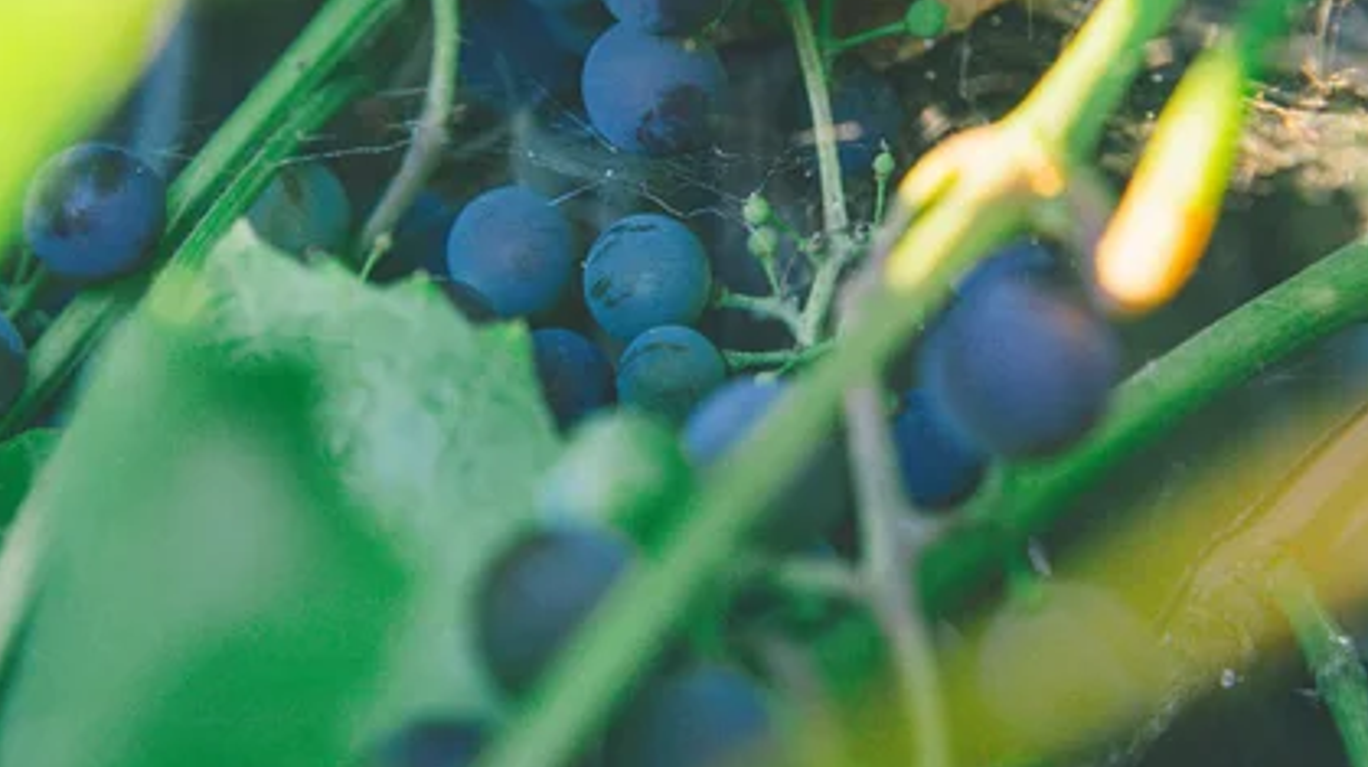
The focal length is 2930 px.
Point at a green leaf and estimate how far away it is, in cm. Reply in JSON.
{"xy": [406, 432], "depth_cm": 22.5}
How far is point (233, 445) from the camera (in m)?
0.225
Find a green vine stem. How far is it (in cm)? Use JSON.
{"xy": [1222, 370], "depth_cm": 24.3}
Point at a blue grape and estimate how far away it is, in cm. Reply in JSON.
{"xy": [1020, 357], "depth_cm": 20.9}
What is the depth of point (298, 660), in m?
0.218
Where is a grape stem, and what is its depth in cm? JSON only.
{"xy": [429, 109], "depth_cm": 28.1}
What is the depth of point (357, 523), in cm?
22.3
